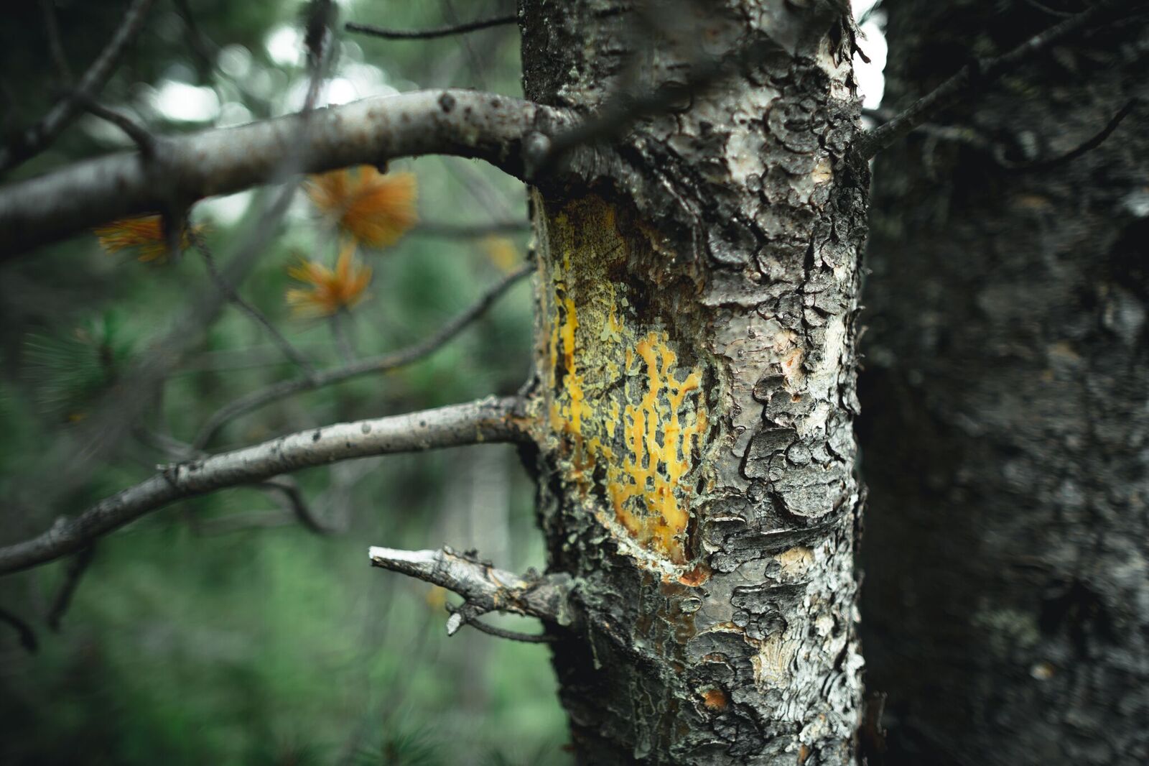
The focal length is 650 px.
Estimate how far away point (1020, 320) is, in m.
0.40
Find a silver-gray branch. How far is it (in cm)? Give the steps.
Pixel: (482, 584)
Edges: (368, 555), (570, 607)
Apparent span = sqrt((570 - 368)^2 + (607 - 555)^2) = 209 px
Actual span ≈ 10.0 cm
Depth = focal length * actual span / apparent span = 650 * 10.0 / 209 = 31.1 cm
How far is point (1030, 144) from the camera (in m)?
0.39
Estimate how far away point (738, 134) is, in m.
0.27
